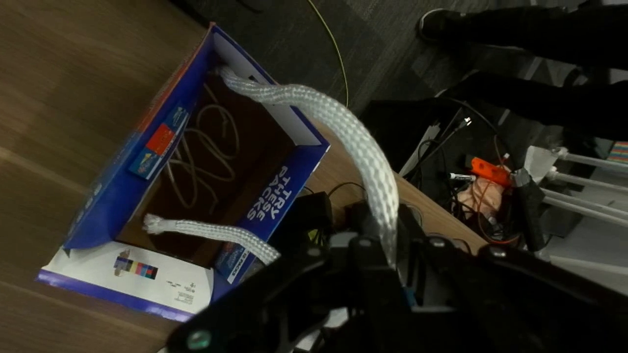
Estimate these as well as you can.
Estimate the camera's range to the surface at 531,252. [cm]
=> Approximately 106.8 cm
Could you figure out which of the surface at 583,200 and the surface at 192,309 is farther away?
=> The surface at 583,200
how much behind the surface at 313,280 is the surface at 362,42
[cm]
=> Approximately 127.4 cm
